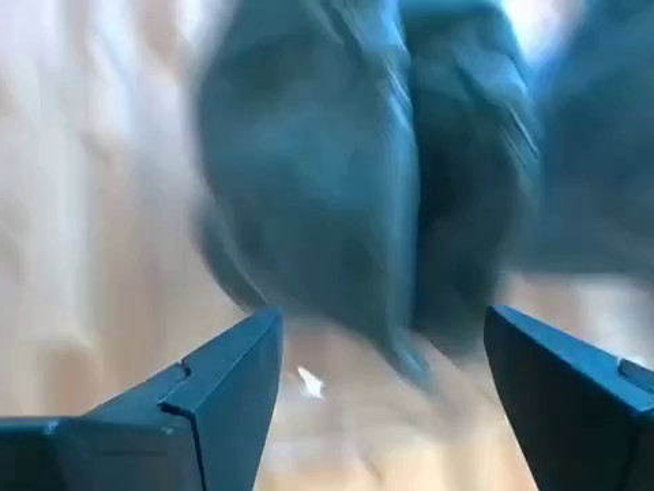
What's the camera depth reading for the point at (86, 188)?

0.316 metres, roughly.

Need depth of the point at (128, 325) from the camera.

0.302 metres, roughly.

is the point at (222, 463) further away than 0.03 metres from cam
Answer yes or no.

Yes.

